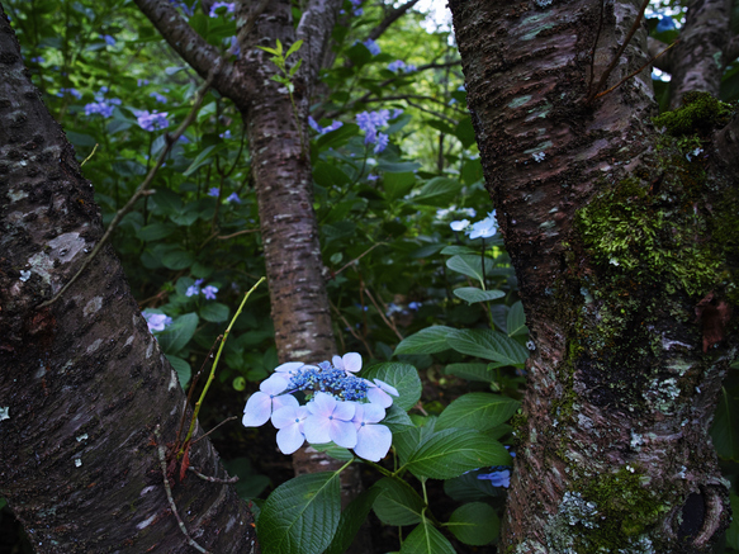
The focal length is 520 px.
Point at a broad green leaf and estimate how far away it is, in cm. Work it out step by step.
Location: (455, 454)
Opposite edges: (404, 463), (505, 448)
Span in pixels = sqrt((505 - 404)**2 + (463 - 448)**2) = 102 px
Actual span ~ 10.0 cm
Depth = focal length * actual span / span in pixels = 520 * 10.0 / 102 = 51.0 cm
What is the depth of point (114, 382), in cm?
44.1
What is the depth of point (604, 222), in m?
0.457
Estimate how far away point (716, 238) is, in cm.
42.6
